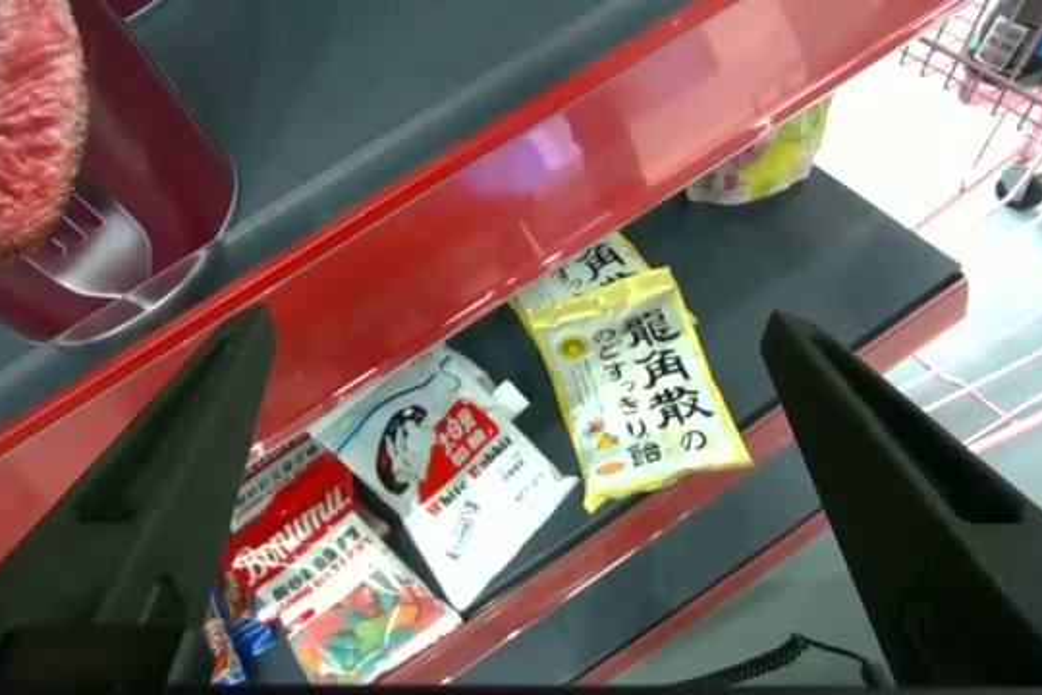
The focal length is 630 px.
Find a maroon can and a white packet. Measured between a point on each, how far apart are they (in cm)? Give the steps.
Maroon can: pixel (149, 195), depth ~ 12.7 cm
White packet: pixel (427, 441), depth ~ 51.2 cm
Gap across the image ~ 10.2 cm
Depth gap = 51.2 - 12.7 = 38.5 cm
Distance = sqrt(gap across the image**2 + depth gap**2) = sqrt(10.2**2 + 38.5**2) = 39.8 cm
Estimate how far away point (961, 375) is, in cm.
97.4
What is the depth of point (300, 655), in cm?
48.2
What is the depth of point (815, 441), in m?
0.107
